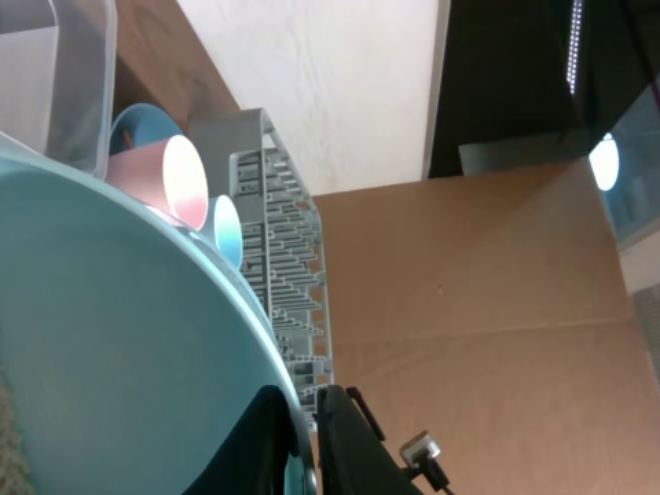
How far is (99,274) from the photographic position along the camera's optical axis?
0.120 m

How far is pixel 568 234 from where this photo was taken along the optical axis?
112.8 cm

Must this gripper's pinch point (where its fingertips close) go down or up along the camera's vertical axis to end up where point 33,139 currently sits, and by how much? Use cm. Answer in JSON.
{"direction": "up", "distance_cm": 9.1}

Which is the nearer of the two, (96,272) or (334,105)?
(96,272)

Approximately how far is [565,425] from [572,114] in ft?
2.270

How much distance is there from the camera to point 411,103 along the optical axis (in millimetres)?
872

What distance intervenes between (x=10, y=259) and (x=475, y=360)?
3.561ft

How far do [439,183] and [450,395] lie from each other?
0.535 metres

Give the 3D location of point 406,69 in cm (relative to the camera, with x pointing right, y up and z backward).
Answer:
(12.9, 30.6, -77.8)

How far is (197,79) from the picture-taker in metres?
0.620

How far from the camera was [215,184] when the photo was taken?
553 millimetres

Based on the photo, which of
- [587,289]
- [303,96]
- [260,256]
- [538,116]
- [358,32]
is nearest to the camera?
[260,256]

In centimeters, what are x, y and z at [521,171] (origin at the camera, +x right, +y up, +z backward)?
(49.1, 19.7, -118.7)

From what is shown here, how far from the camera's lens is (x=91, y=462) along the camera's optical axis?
0.431 ft

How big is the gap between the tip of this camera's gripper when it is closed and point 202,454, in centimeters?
5.0

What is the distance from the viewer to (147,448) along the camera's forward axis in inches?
5.11

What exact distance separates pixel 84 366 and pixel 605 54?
99.4 cm

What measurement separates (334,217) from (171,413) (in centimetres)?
110.2

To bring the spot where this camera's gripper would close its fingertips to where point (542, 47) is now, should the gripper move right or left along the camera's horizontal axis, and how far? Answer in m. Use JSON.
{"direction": "right", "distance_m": 0.371}

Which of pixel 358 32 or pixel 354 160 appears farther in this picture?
pixel 354 160

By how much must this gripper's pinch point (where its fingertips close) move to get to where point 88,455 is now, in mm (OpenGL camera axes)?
(-67, -30, -37)

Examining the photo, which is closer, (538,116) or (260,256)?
(260,256)

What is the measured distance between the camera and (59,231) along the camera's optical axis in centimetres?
11.4

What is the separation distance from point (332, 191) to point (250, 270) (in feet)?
2.322

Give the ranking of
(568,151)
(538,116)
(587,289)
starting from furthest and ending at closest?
(568,151) → (587,289) → (538,116)

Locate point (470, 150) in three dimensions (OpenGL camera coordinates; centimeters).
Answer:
(34.2, 23.7, -111.9)

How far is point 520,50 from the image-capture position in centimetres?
78.7
